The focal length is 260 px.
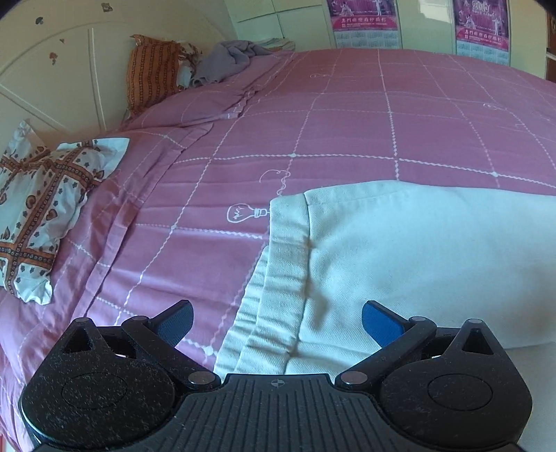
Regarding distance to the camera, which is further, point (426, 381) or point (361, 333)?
point (361, 333)

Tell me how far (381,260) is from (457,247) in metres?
0.08

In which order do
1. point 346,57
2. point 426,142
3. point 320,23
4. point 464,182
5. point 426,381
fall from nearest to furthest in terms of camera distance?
point 426,381, point 464,182, point 426,142, point 346,57, point 320,23

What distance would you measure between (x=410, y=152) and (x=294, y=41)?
143.2 cm

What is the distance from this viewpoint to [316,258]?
0.831 ft

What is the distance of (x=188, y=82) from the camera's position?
758mm

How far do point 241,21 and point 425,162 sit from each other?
161.3 cm

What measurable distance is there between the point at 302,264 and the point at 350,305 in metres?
0.06

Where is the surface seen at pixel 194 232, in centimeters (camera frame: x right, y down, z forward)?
(-11.5, -1.2, 34.4)

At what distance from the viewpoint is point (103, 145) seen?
17.64 inches

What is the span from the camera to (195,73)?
2.552ft

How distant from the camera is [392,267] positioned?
0.743 ft

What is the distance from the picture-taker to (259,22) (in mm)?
1181

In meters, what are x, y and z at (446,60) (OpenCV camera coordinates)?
(0.600, -0.643, 0.613)

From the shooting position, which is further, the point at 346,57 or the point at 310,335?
the point at 346,57

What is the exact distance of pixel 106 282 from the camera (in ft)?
1.07

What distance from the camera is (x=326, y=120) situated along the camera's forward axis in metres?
0.43

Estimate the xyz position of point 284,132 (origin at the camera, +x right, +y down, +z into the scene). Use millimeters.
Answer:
(11, -188, 426)

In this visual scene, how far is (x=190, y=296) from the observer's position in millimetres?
278

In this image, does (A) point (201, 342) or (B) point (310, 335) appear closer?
(B) point (310, 335)

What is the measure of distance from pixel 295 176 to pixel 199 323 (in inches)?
8.89

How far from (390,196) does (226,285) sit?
204 millimetres

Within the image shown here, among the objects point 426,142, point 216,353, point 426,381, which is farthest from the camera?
point 426,142
